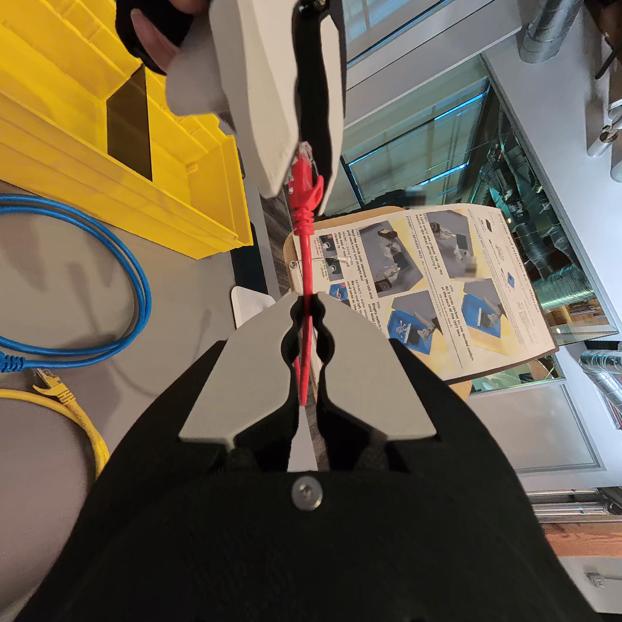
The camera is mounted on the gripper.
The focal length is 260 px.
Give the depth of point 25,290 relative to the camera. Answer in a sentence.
In camera coordinates, point 25,290 has a depth of 22.2 cm.
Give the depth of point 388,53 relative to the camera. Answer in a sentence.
In camera coordinates, point 388,53 has a depth of 266.5 cm.
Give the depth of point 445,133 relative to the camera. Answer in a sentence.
In camera coordinates, point 445,133 has a depth of 404.9 cm.
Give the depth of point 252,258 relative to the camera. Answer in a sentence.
In camera coordinates, point 252,258 has a depth of 59.3 cm.
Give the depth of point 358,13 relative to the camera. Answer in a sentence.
In camera coordinates, point 358,13 has a depth of 235.7 cm.
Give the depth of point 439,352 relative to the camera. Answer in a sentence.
In camera coordinates, point 439,352 has a depth of 39.5 cm.
